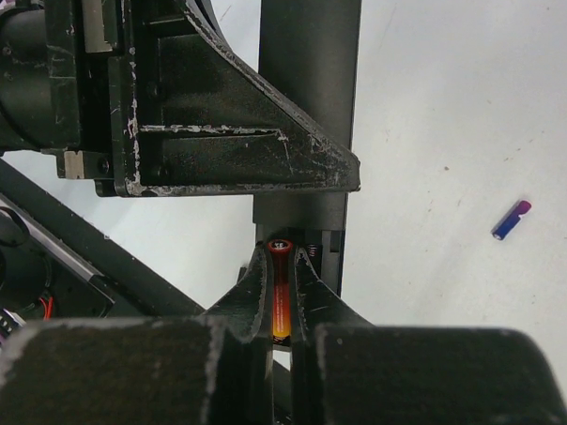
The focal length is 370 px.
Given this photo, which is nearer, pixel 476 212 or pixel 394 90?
pixel 476 212

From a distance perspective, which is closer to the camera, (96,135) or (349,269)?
(96,135)

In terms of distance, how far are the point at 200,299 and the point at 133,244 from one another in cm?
10.3

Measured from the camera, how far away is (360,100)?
0.40 m

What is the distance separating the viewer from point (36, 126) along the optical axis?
0.491 ft

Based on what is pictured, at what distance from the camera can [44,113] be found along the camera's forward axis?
0.476ft

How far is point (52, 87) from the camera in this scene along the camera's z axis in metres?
0.13

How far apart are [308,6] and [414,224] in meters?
0.26

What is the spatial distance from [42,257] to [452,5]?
1.763 feet

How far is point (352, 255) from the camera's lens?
35.8 centimetres

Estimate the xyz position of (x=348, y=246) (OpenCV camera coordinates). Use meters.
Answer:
(0.064, 0.033, 0.362)

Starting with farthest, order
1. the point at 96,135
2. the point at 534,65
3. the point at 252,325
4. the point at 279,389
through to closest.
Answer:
the point at 534,65 → the point at 96,135 → the point at 279,389 → the point at 252,325

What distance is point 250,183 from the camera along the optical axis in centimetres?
13.9

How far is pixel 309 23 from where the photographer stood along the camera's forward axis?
13.8 cm

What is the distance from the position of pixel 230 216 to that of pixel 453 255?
0.740ft

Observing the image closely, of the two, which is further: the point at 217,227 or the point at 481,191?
the point at 217,227

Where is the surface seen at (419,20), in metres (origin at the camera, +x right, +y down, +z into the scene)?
(0.154, -0.219, 0.414)

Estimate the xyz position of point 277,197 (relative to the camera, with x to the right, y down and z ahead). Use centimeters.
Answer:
(-0.2, -0.6, 15.0)

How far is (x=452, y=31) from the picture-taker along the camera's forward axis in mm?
402

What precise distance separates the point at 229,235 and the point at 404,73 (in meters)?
0.26

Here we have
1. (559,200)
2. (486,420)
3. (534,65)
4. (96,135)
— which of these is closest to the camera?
(486,420)

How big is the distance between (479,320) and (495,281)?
3.8 cm

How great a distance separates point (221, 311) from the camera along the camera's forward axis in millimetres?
86
